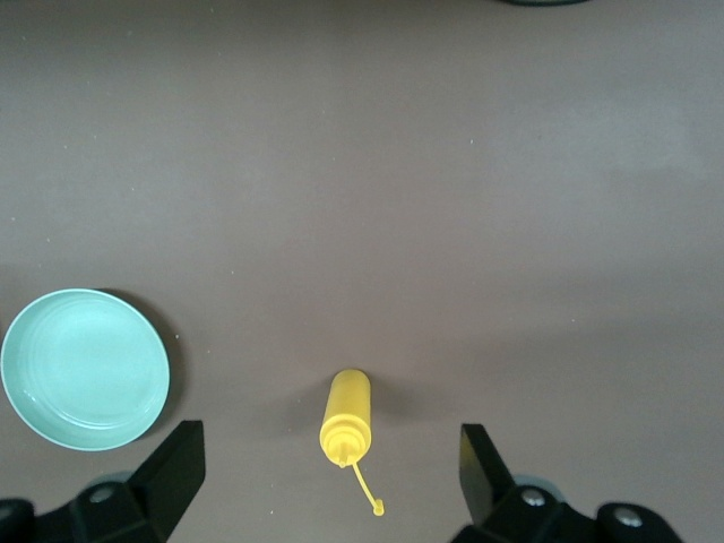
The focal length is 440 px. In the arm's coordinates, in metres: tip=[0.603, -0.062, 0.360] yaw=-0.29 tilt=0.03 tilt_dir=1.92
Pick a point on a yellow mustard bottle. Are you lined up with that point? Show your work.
Yellow mustard bottle: pixel (345, 419)
Going straight down, the gripper lands at: (358, 296)
Error right in the image ≈ -0.010 m
Error up in the image ≈ -0.096 m
Image right, in the arm's axes = (cos(yaw), sin(yaw)) = (cos(-0.29), sin(-0.29)) = (0.958, -0.286)
Image up, in the arm's axes = (-sin(yaw), cos(yaw)) = (0.286, 0.958)
Move = error right * image right + error up * image up = -0.010 * (0.958, -0.286) + (-0.096) * (0.286, 0.958) = (-0.037, -0.089) m
Goal = tip + move = (0.603, -0.062) + (-0.037, -0.089) = (0.566, -0.151) m
Length of the move = sqrt((-0.037)^2 + (-0.089)^2) = 0.096 m
Lined up (within 0.02 m)? 0.096 >= 0.02, so no
